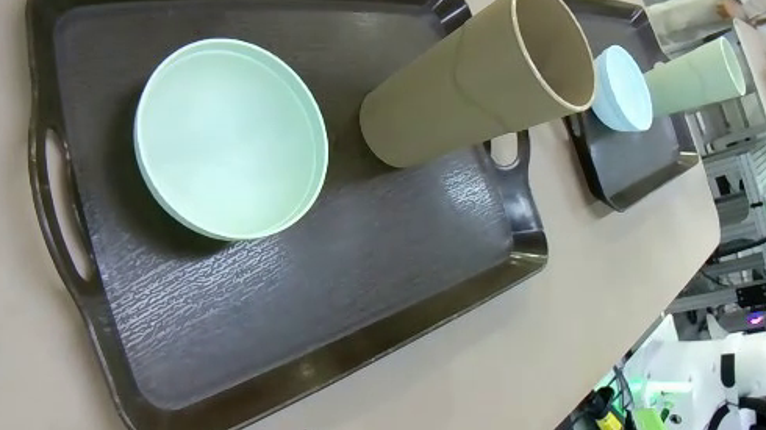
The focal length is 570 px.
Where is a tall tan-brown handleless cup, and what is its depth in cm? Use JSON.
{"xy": [513, 69], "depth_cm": 32.9}
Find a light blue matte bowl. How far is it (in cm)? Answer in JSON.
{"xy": [621, 103], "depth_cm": 68.6}
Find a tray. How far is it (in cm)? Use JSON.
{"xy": [211, 333], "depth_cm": 31.4}
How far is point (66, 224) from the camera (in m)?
0.257
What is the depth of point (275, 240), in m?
0.364
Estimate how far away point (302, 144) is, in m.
0.352
